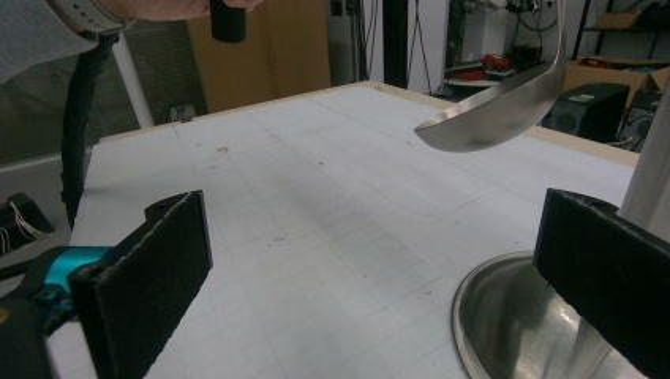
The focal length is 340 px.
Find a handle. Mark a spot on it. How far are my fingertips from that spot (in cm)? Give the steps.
Where the fingertips would meet: pixel (361, 209), depth ≈ 11.2 cm
Handle: pixel (229, 18), depth ≈ 22.9 cm
Forward = object depth - fingertip depth = 22.9 - 11.2 = 11.7 cm
Right of the fingertips ≈ -7.9 cm
Down from the fingertips ≈ -12.1 cm
Distance = √(forward² + right² + down²) = √(11.7² + (-7.9)² + (-12.1)²) = 18.6 cm
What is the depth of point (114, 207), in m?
0.359
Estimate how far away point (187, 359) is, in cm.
19.4
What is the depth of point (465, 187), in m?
0.335
